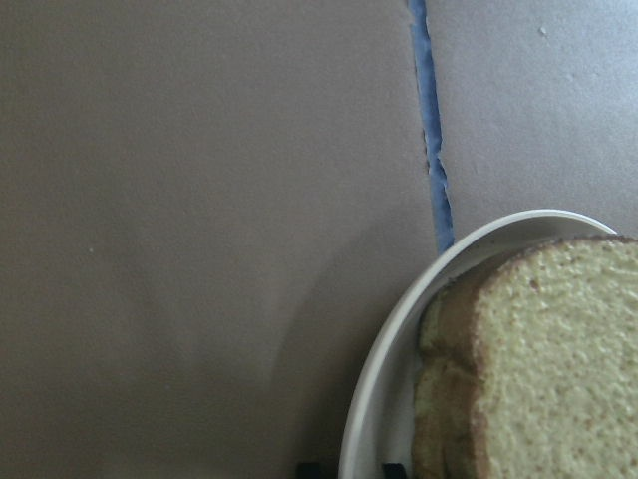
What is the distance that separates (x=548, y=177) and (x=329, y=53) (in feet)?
0.415

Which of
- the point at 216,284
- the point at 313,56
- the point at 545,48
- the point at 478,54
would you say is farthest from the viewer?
the point at 545,48

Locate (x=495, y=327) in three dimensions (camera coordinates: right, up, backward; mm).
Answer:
(56, -27, -148)

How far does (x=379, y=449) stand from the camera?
0.527 ft

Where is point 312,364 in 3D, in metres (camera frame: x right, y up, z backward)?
(-0.002, -0.044, -0.165)

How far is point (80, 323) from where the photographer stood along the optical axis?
134mm

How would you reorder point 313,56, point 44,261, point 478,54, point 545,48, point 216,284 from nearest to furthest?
point 44,261
point 216,284
point 313,56
point 478,54
point 545,48

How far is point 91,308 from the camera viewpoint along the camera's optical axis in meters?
0.136

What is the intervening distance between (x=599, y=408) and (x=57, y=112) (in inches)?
7.59

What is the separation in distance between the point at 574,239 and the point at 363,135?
8.4cm

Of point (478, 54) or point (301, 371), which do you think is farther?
point (478, 54)

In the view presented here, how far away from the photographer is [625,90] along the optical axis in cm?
26.2

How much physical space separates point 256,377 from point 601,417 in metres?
0.114

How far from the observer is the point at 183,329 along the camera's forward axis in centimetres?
14.7

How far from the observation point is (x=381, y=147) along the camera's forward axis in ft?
0.606

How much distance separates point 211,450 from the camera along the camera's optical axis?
14.8cm

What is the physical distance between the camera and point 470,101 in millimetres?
207

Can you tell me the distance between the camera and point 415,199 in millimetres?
190

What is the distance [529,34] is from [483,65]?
0.039 metres

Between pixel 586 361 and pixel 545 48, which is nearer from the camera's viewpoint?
pixel 586 361

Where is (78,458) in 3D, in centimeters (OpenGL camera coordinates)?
(-6.9, -6.2, -13.2)

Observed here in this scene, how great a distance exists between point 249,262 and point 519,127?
0.148m
